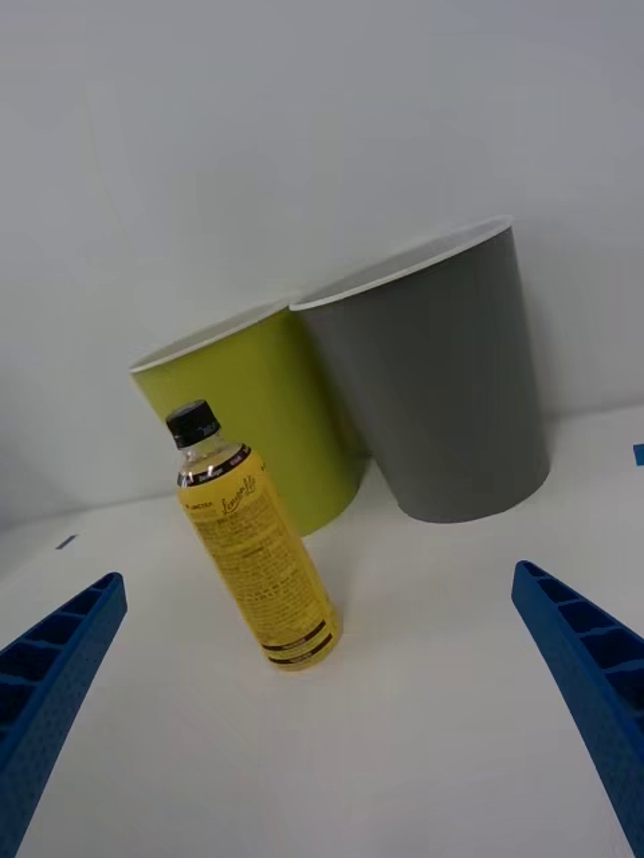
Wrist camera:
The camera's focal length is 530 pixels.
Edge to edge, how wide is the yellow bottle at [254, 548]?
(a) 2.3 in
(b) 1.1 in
(a)
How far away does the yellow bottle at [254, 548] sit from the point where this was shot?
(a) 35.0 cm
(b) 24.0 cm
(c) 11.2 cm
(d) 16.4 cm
(a)
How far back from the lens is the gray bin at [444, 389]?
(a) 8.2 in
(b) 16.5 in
(b)
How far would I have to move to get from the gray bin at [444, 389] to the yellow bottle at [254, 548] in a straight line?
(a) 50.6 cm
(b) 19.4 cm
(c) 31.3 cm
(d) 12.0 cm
(b)
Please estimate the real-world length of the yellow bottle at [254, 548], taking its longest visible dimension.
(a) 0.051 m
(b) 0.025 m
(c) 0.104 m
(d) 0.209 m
(d)
